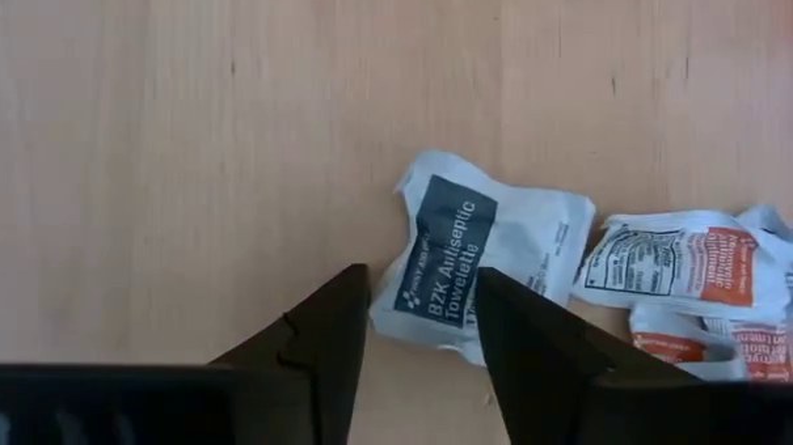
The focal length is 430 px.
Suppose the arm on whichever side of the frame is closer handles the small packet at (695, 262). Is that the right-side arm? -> Yes.
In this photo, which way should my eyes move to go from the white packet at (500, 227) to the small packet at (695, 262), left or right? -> Right.
